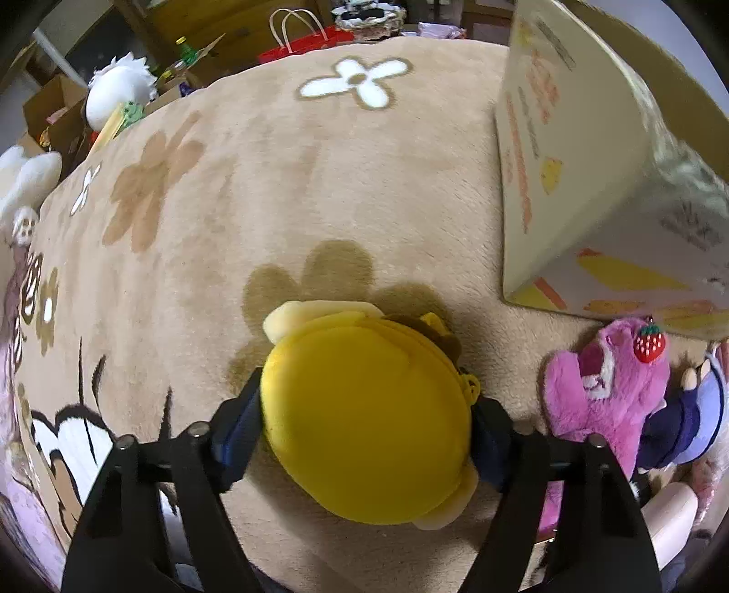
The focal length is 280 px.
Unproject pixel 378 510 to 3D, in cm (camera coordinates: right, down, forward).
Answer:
(0.6, 7.2, 7.6)

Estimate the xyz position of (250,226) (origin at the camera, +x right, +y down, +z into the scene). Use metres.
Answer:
(-0.066, -0.042, 0.154)

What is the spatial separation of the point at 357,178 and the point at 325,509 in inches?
7.12

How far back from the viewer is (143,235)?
0.171 m

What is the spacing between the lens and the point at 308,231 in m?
0.148

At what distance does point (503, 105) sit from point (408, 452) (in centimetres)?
17.7

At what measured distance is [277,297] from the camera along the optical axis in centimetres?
14.1

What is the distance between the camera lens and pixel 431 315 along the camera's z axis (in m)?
0.111

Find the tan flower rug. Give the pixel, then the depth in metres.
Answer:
(273, 182), 0.160 metres

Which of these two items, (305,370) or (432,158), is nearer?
(305,370)

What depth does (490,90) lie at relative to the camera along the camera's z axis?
159 mm

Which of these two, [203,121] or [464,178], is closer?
[464,178]

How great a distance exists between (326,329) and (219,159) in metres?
0.169

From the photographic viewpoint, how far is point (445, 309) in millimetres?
129

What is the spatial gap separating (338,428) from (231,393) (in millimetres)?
79

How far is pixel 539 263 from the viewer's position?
7.8 centimetres

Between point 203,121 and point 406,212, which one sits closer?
point 406,212

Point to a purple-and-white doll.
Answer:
(687, 424)

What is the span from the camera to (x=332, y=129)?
167 mm
